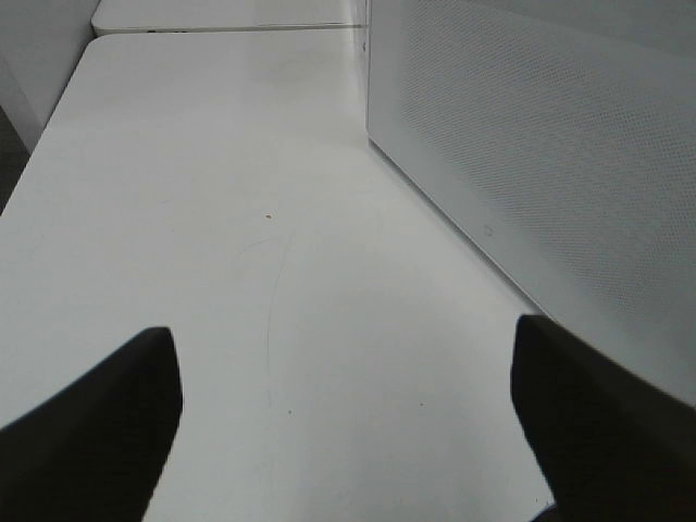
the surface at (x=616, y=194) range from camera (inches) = 12.2
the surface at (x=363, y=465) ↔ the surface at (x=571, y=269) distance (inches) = 7.5
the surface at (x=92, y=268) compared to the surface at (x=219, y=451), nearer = surface at (x=219, y=451)
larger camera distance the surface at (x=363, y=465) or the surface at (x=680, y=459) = surface at (x=363, y=465)
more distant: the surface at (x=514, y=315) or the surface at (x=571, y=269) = surface at (x=514, y=315)
